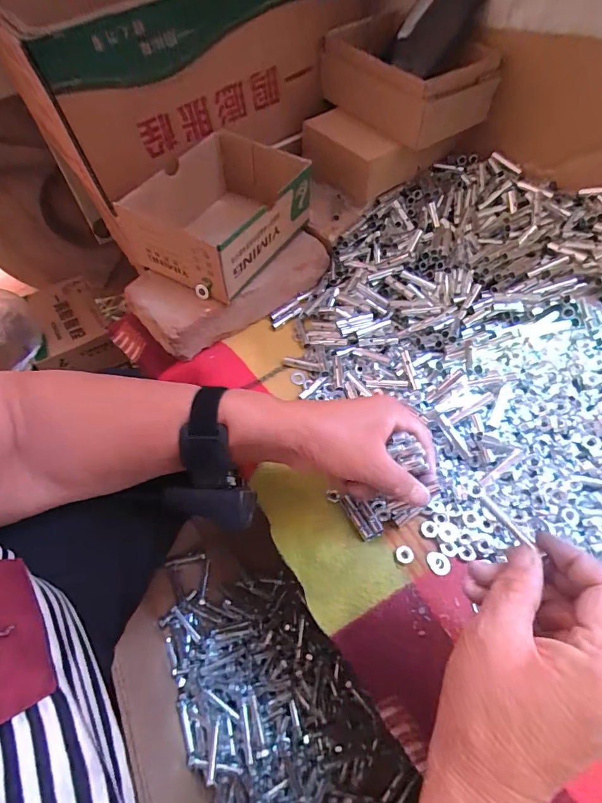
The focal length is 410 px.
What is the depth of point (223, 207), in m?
0.425
